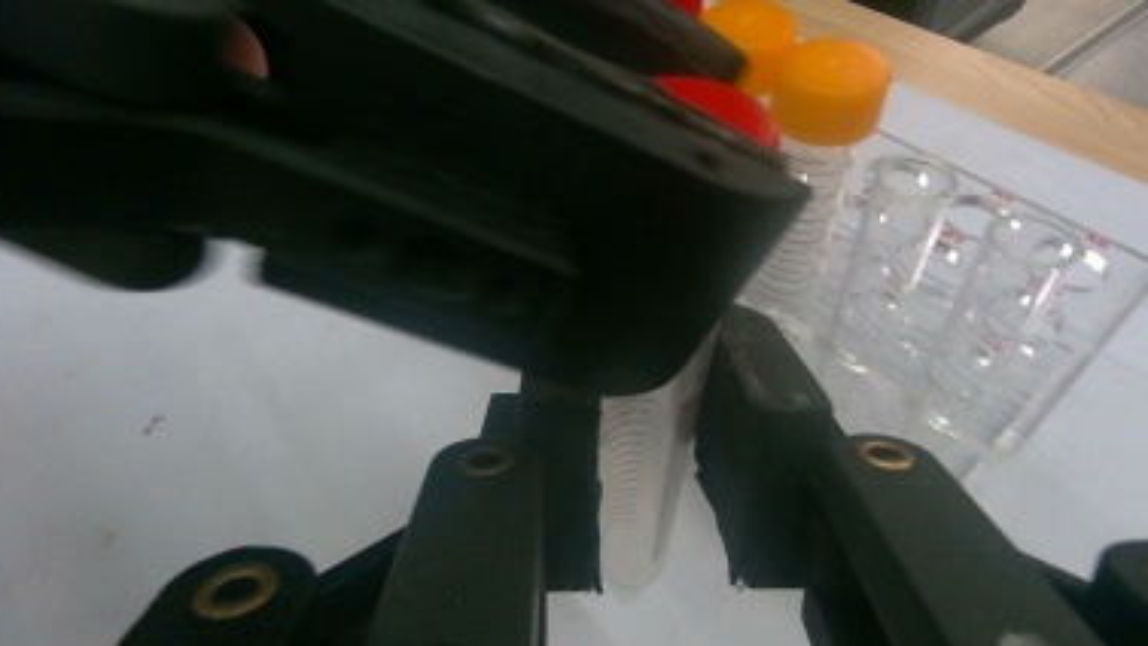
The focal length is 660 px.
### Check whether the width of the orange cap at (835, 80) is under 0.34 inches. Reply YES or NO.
NO.

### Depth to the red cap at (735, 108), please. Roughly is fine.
3 inches.

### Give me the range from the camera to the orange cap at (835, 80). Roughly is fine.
5 inches.

